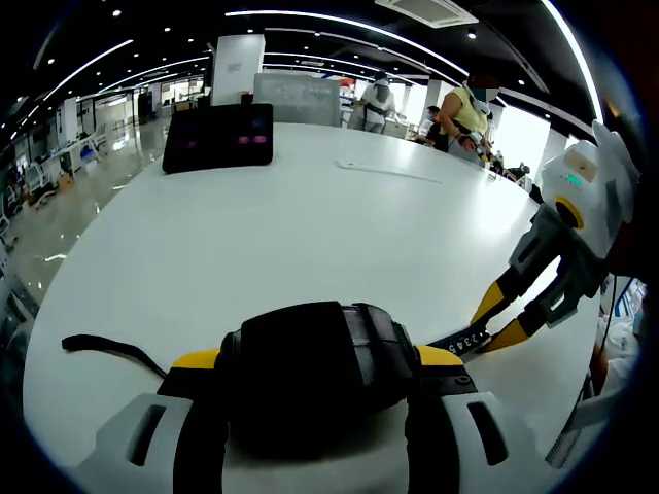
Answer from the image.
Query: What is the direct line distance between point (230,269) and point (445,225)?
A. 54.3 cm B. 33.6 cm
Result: B
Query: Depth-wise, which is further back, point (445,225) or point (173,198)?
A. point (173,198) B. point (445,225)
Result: B
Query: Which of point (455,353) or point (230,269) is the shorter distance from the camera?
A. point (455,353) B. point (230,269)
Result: A
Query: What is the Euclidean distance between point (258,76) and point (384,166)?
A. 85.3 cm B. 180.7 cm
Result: A
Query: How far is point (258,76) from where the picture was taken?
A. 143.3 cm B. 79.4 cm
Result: B
